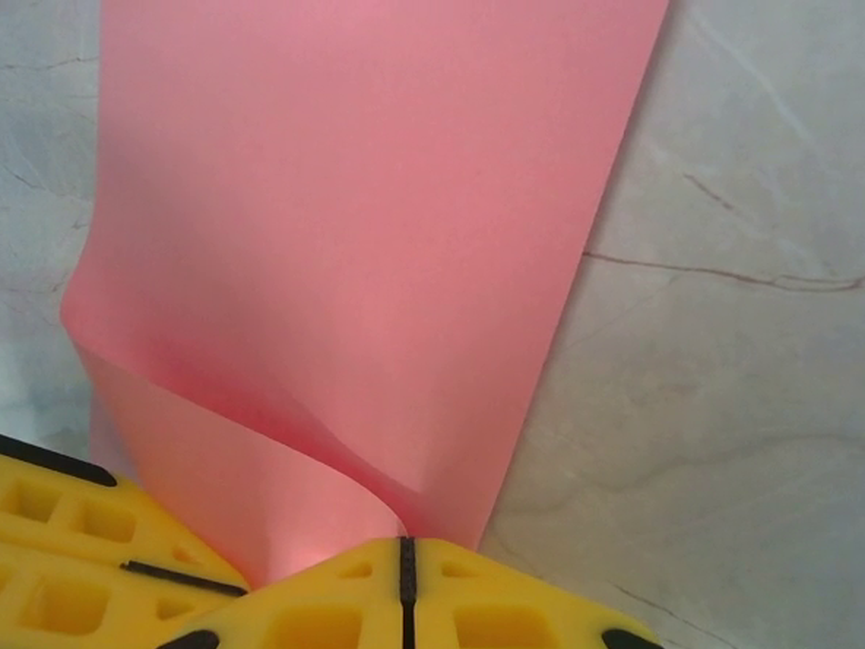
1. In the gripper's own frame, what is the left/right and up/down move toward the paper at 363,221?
0.3 in to the left; 2.0 in up
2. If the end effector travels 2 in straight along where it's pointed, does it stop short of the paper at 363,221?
no
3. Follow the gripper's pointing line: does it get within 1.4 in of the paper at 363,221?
no
